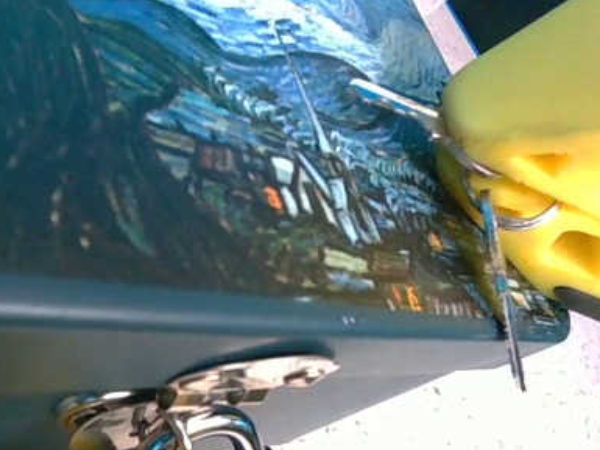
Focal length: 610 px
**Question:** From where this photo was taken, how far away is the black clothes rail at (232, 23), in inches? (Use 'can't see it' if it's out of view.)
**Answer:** can't see it

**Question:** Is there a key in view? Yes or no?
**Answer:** yes

